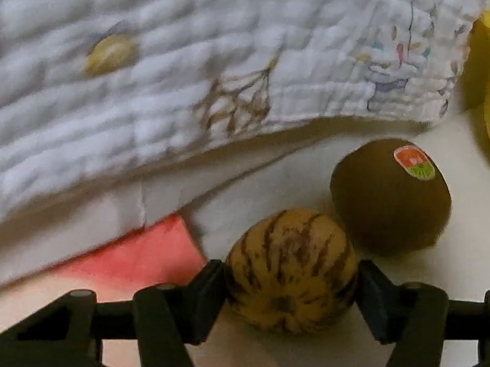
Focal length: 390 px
Do you think the brownish-yellow round fruit at x=290, y=274 is too wide for the gripper fingers if they open to 8 cm? Write 1 for yes and 0 for no.
0
With the kiwi as the reference, is the brownish-yellow round fruit at x=290, y=274 to its left or right in the image?
left
To put the brownish-yellow round fruit at x=290, y=274 at the kiwi, which way in the frame must it move? Answer with up or down.
up
